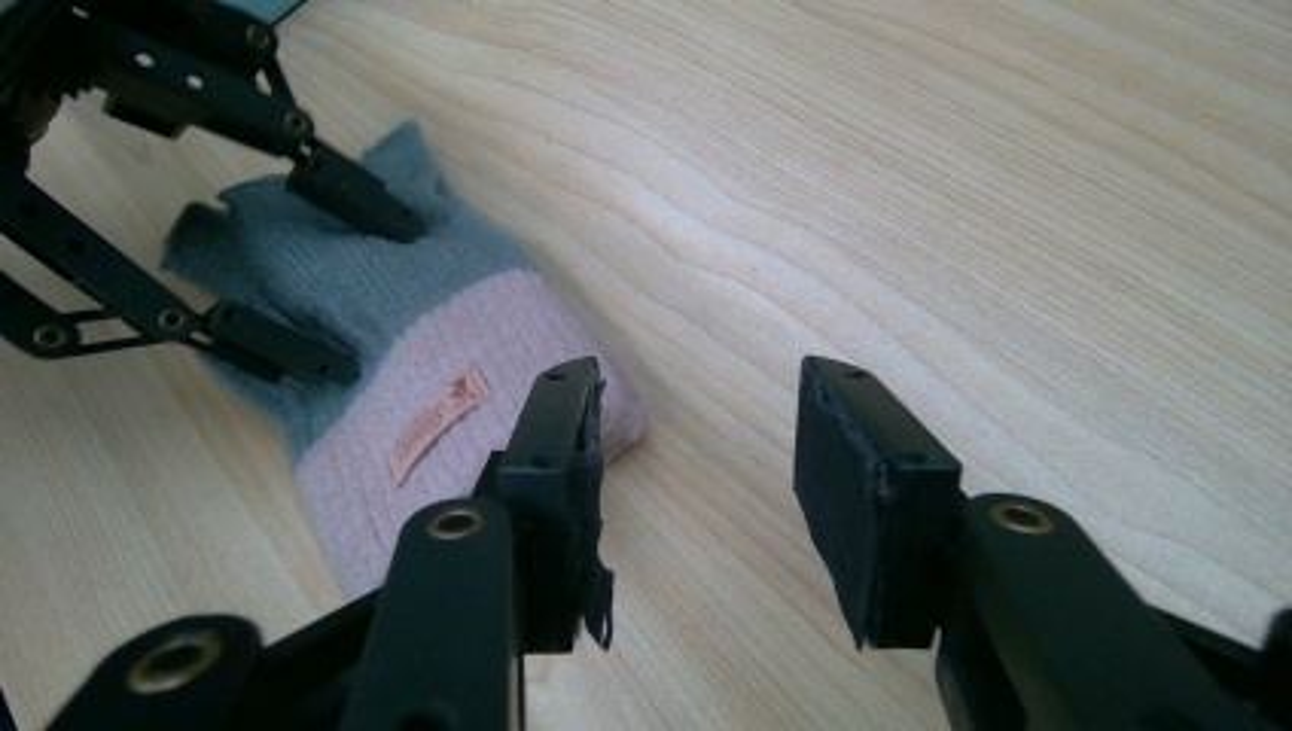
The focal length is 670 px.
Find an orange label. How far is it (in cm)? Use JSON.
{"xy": [464, 394], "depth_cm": 17.1}
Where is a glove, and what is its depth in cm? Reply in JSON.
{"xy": [455, 324], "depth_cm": 18.0}
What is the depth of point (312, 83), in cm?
26.7
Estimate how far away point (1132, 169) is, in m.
0.191
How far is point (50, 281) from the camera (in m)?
0.249
